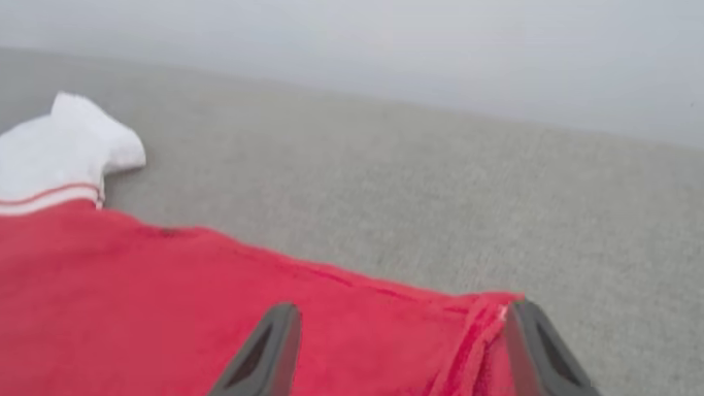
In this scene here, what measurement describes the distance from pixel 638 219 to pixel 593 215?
1.05 inches

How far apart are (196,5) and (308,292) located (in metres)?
0.50

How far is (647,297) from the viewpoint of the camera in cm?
24.8

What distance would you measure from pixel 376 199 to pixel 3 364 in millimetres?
215

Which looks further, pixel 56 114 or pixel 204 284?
pixel 56 114

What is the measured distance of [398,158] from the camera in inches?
13.78

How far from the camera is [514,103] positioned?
55.6 cm

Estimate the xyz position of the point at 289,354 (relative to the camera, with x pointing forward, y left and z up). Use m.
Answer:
(0.095, 0.011, -0.029)

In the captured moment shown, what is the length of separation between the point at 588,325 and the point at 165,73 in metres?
0.42

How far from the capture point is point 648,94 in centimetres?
49.0

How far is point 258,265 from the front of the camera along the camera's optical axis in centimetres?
28.3

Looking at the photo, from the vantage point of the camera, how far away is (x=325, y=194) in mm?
326

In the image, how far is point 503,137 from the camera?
36.7 centimetres

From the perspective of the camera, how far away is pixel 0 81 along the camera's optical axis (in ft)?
1.71

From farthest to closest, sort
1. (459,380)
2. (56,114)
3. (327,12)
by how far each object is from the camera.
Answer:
(327,12)
(56,114)
(459,380)

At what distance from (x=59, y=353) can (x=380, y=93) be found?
448mm

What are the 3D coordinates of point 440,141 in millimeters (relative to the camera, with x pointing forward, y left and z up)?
(366, -64, 40)

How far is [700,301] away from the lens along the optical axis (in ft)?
0.80

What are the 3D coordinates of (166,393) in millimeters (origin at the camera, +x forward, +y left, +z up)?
(237, 85, -90)

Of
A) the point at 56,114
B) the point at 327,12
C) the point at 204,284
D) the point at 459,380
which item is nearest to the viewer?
the point at 459,380

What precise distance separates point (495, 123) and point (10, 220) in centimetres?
33.6

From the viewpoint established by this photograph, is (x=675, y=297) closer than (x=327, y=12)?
Yes

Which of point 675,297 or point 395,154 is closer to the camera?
point 675,297
